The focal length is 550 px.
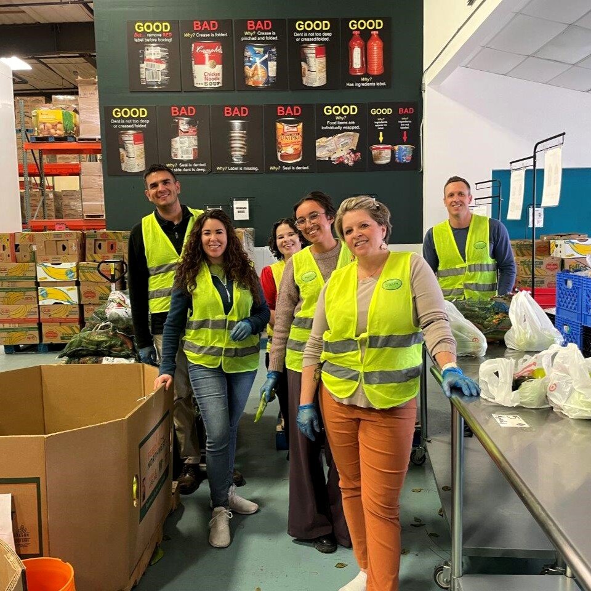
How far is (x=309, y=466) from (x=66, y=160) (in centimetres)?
902

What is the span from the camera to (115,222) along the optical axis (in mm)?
6664

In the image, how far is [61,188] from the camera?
47.5ft

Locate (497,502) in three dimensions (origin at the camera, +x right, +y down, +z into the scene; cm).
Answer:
(87, 89, 238)

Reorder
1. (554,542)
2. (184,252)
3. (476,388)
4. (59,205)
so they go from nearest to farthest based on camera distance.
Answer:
(554,542), (476,388), (184,252), (59,205)

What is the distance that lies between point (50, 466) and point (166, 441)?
0.79 m

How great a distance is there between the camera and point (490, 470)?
2734mm

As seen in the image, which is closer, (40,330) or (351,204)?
(351,204)

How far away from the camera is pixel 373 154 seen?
21.4ft

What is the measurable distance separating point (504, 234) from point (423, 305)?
221 cm

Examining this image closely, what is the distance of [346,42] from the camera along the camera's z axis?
20.9 ft

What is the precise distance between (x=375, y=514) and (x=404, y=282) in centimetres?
80

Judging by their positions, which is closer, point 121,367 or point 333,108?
point 121,367

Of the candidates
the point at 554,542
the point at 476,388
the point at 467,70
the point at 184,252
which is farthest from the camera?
the point at 467,70

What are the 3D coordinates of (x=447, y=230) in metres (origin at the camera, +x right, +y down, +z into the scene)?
(1.06, -0.45, 3.85)

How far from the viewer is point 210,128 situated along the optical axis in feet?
21.3

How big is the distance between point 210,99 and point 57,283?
2773 mm

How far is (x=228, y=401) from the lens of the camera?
2.67 meters

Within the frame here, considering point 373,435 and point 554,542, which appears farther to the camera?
point 373,435

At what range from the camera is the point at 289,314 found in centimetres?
250

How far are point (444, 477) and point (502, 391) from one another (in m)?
1.09

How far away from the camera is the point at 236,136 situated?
256 inches

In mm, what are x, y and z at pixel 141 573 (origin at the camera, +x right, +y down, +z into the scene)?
(-622, 1120, 2229)
